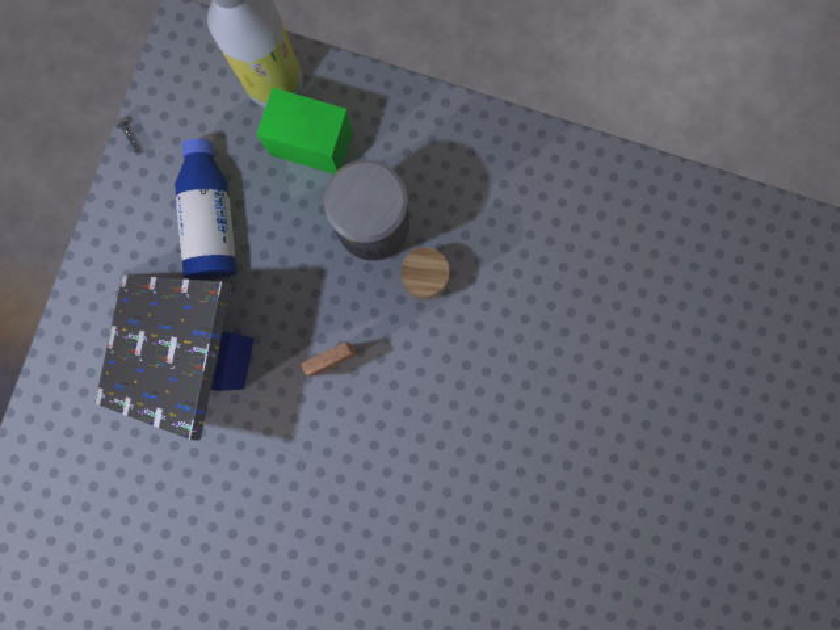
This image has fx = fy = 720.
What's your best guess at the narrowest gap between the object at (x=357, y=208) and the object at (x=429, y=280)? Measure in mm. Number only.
15
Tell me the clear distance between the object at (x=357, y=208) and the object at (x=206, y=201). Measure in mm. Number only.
102
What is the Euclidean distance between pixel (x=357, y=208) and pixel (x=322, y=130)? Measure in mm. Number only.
105
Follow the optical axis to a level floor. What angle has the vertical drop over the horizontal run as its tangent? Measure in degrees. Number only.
85
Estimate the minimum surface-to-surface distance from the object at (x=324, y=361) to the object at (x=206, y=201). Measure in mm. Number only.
115
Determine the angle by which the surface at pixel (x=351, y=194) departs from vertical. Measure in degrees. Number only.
90
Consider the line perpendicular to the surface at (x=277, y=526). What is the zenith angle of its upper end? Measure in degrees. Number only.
0
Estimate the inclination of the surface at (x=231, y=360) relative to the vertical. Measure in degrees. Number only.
1
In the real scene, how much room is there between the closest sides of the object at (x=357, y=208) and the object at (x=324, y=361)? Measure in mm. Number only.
86
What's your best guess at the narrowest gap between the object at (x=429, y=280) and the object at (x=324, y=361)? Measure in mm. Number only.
77
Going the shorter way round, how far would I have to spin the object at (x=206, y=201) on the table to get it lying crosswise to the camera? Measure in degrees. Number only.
83
